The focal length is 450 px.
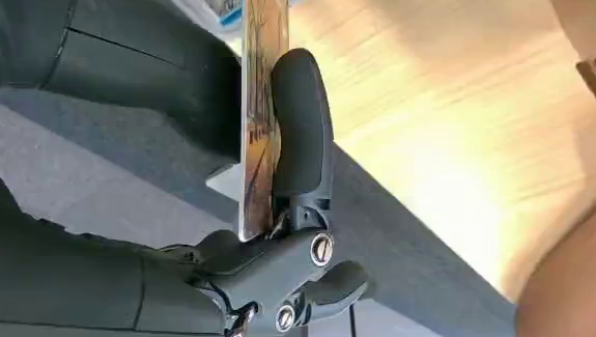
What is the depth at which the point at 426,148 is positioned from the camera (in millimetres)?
293

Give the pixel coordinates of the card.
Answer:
(262, 63)

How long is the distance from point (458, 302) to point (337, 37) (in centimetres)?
256.3

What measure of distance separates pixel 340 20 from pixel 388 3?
23 millimetres

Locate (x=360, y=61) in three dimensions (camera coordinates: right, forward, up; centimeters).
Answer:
(3.2, 23.3, 5.5)

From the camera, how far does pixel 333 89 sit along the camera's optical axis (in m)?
0.247

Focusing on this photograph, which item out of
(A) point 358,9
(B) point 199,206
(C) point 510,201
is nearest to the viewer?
(A) point 358,9

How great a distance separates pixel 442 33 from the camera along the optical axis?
22.3 centimetres

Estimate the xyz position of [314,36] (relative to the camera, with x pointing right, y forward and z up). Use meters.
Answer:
(0.008, 0.218, 0.064)

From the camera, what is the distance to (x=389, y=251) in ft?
6.596

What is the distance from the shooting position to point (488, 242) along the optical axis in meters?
0.400

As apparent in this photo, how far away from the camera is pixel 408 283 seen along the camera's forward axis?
2.281 m

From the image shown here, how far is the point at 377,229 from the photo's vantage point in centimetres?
185.6

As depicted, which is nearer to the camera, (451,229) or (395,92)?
(395,92)

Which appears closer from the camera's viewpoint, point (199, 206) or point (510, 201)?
point (510, 201)

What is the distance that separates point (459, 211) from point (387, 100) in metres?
0.143

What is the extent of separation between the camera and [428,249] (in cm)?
200.7

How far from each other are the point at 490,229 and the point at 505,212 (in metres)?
0.027
